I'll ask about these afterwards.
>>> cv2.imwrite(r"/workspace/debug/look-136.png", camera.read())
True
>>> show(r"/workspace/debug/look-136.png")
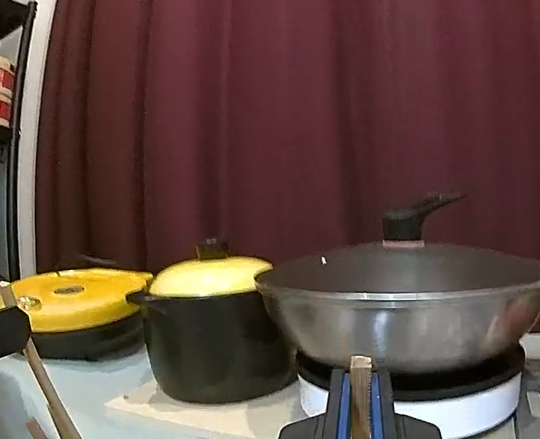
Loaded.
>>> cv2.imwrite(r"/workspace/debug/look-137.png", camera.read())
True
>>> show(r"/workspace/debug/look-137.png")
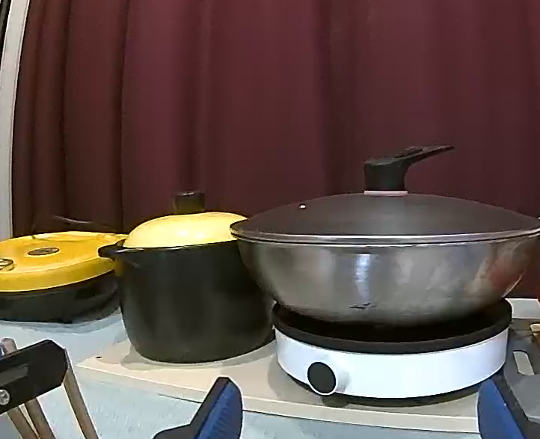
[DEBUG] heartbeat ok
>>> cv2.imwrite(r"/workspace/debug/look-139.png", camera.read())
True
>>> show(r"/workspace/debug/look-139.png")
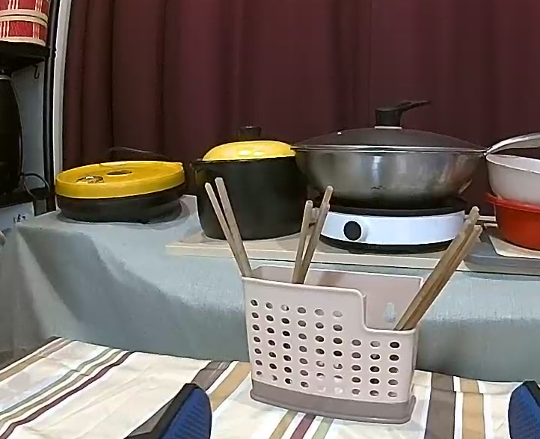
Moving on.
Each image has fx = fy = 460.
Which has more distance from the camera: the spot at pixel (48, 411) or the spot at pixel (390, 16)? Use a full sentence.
Depth comparison of the spot at pixel (390, 16) and the spot at pixel (48, 411): the farther is the spot at pixel (390, 16).
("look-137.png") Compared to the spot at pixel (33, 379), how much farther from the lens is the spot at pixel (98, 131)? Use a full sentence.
Behind the spot at pixel (33, 379), at a greater camera distance, sits the spot at pixel (98, 131), by 91.8 centimetres.
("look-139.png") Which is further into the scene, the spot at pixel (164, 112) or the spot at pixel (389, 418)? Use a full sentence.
Ranking the spot at pixel (164, 112) and the spot at pixel (389, 418) by depth, the farther comes out as the spot at pixel (164, 112).
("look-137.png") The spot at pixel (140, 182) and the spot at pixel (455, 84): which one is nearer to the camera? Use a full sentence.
Comparing how far the spot at pixel (140, 182) and the spot at pixel (455, 84) are from the camera, the nearer is the spot at pixel (455, 84).
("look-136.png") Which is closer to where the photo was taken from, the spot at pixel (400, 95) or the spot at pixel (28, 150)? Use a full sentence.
Of the spot at pixel (28, 150) and the spot at pixel (400, 95), the one nearer the lens is the spot at pixel (400, 95).
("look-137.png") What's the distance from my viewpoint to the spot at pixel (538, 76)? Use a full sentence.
The spot at pixel (538, 76) lies at roughly 67.0 centimetres from the camera.
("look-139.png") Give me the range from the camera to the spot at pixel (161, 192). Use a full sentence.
The camera is separated from the spot at pixel (161, 192) by 93.0 centimetres.
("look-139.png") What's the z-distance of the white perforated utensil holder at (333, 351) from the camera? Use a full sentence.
Seen from the camera, the white perforated utensil holder at (333, 351) lies at a depth of 44.3 centimetres.
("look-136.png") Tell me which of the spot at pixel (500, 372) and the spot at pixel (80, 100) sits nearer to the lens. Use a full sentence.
In the comparison between the spot at pixel (500, 372) and the spot at pixel (80, 100), the closer to the camera is the spot at pixel (500, 372).
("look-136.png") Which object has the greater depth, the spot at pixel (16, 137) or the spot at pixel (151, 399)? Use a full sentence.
When the spot at pixel (16, 137) and the spot at pixel (151, 399) are compared by camera distance, the farther is the spot at pixel (16, 137).
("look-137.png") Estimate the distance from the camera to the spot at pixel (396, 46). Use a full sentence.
The range from the camera to the spot at pixel (396, 46) is 76.1 centimetres.
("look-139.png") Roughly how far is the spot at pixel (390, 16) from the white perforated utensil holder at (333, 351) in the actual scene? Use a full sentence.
The vector from the spot at pixel (390, 16) to the white perforated utensil holder at (333, 351) has a length of 86.4 centimetres.
